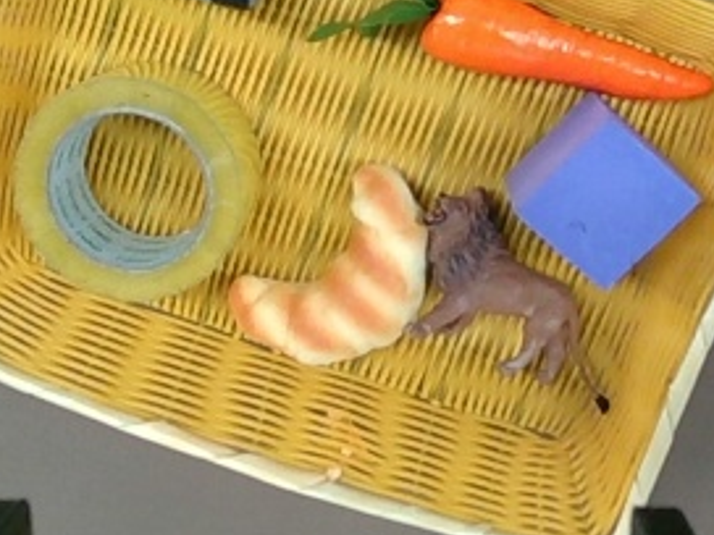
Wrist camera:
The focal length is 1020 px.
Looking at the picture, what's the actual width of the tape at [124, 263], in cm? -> The tape at [124, 263]: about 11.7 cm.
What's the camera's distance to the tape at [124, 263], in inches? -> About 19.8 in.
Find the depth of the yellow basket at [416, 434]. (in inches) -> Roughly 21.0 in from the viewpoint.
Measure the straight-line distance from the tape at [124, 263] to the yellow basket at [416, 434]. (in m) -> 0.175 m or so.
